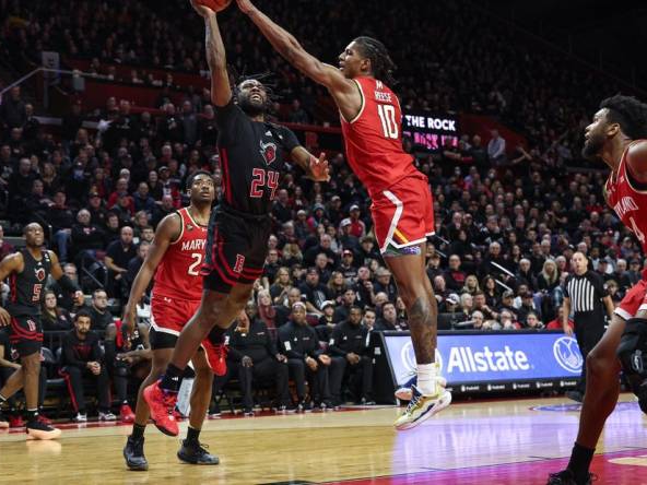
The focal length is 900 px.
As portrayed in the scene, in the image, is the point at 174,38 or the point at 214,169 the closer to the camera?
the point at 214,169

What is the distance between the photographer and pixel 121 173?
15.1m

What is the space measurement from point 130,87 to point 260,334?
9268mm

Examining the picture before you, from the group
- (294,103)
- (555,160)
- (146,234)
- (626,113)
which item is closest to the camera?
(626,113)

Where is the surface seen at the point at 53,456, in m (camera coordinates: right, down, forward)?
(-1.99, 1.57, 6.62)

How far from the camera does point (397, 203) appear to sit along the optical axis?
5.28 meters

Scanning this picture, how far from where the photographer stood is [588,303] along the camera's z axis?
1094 centimetres

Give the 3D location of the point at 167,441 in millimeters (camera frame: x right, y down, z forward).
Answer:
(-1318, 1689, 7622)

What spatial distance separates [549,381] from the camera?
44.6 ft

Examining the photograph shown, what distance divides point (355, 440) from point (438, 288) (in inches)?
311

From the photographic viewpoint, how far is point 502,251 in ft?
59.5

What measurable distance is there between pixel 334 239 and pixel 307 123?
20.0ft

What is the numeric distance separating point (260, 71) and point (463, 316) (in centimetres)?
1017

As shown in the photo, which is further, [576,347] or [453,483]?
[576,347]

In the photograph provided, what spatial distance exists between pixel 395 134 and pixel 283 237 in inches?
400

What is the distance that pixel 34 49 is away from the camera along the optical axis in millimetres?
19170

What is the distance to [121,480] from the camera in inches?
203

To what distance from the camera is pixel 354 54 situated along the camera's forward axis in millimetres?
5506

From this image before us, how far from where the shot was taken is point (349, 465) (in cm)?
560

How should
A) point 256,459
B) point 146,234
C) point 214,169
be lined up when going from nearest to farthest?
1. point 256,459
2. point 146,234
3. point 214,169

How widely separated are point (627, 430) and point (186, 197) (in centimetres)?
1005

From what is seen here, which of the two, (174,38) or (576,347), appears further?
(174,38)

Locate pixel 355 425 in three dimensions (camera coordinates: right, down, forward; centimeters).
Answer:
(33, 185, 910)
